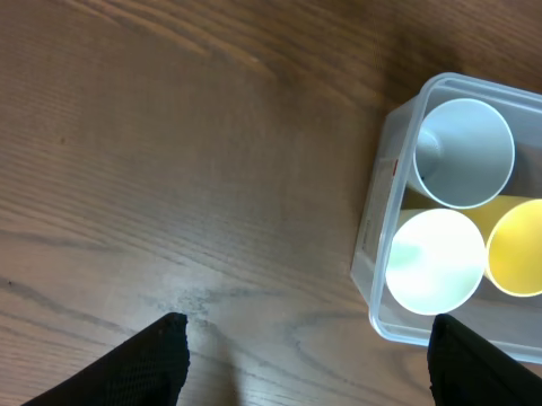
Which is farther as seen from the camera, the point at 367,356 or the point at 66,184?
the point at 367,356

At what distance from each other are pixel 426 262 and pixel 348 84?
0.170 m

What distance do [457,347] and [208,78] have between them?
0.963 ft

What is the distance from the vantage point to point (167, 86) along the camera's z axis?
0.316m

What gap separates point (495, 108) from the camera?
25.8cm

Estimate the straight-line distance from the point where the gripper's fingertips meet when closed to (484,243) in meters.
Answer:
0.213

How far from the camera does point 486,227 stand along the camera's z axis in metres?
0.255

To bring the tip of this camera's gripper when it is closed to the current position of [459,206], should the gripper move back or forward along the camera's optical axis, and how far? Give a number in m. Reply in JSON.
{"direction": "forward", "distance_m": 0.158}

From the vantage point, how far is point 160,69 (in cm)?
31.4

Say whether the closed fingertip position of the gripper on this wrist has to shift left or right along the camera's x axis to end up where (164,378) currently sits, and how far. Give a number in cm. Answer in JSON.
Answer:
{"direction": "left", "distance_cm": 3.2}

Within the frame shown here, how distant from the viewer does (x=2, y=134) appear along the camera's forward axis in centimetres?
31.3

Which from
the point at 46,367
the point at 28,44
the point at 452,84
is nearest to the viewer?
the point at 452,84

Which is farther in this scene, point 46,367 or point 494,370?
point 46,367

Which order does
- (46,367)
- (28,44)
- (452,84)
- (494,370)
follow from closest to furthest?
(494,370) → (452,84) → (28,44) → (46,367)

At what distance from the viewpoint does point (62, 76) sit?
0.311 meters

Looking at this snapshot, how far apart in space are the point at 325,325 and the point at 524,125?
24.7cm

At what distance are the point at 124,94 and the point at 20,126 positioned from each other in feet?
0.280

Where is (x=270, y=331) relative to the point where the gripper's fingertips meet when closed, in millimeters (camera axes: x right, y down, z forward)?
(-8, 85, 248)

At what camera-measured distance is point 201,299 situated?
1.103 feet

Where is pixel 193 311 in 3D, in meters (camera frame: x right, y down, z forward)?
(-0.068, 0.098, 0.337)

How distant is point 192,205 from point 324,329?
169mm

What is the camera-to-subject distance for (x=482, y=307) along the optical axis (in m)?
0.351

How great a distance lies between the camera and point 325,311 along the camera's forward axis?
344 millimetres

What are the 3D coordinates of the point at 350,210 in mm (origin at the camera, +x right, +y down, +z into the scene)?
(74, 7, 336)

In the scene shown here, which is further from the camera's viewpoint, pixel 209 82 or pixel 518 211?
pixel 209 82

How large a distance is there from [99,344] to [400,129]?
315mm

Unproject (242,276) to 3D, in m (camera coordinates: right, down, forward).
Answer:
(-0.025, 0.067, 0.336)
